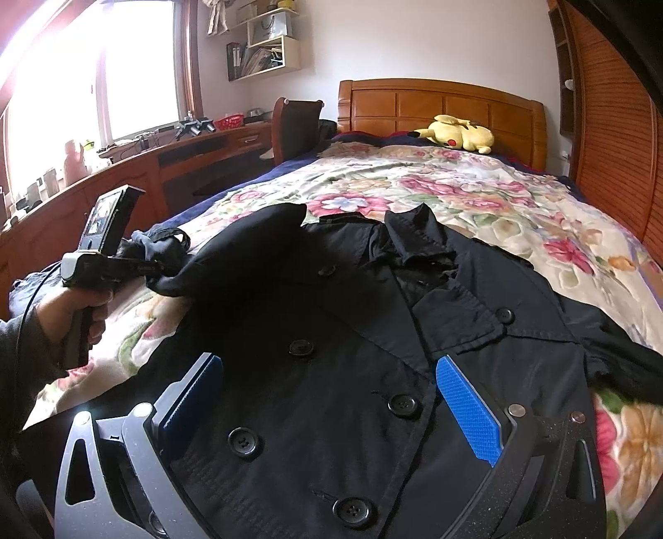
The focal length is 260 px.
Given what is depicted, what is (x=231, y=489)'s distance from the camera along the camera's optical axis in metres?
0.117

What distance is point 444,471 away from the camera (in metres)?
0.122

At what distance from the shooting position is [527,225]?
44.3cm

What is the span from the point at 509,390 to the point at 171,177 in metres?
1.359

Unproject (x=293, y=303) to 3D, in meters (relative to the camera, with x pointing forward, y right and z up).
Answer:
(0.278, -0.039, -0.023)

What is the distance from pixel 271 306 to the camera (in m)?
0.275

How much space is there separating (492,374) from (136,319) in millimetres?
421

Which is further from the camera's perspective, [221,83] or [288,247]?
[221,83]

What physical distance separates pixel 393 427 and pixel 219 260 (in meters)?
0.220

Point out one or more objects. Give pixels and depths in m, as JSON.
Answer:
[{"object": "yellow plush toy", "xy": [460, 130], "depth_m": 1.074}, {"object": "headboard", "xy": [438, 104], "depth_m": 1.181}, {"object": "floral bedspread", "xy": [476, 194], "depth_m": 0.643}, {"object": "black double-breasted coat", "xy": [372, 372], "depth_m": 0.200}]

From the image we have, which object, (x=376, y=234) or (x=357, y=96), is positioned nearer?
(x=376, y=234)

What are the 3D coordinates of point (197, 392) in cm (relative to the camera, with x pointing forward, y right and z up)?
(8.3, -5.1, -4.2)

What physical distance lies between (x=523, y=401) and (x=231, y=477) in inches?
9.04

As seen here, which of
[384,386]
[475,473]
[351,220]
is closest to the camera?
[475,473]

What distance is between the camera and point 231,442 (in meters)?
0.148

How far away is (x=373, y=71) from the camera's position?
49.73 inches

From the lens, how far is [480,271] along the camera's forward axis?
11.22 inches

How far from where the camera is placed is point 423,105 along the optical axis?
1.225 m
